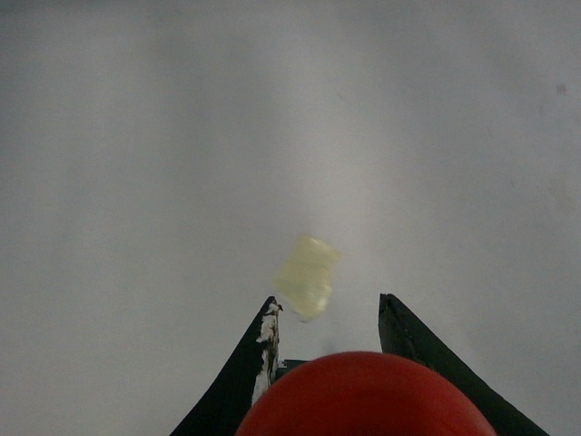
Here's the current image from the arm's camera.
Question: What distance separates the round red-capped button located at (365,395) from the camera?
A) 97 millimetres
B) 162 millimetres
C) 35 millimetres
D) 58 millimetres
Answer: D) 58 millimetres

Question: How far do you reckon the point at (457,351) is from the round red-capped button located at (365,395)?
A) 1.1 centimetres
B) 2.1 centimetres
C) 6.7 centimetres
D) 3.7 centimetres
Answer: C) 6.7 centimetres

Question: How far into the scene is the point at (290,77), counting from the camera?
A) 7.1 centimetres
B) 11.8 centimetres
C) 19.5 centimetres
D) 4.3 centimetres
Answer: C) 19.5 centimetres

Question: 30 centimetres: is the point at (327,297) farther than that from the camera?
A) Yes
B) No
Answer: B) No

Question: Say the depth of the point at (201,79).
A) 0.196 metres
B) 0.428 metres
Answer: A) 0.196 metres

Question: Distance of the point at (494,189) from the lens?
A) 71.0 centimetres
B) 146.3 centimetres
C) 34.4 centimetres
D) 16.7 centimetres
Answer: D) 16.7 centimetres

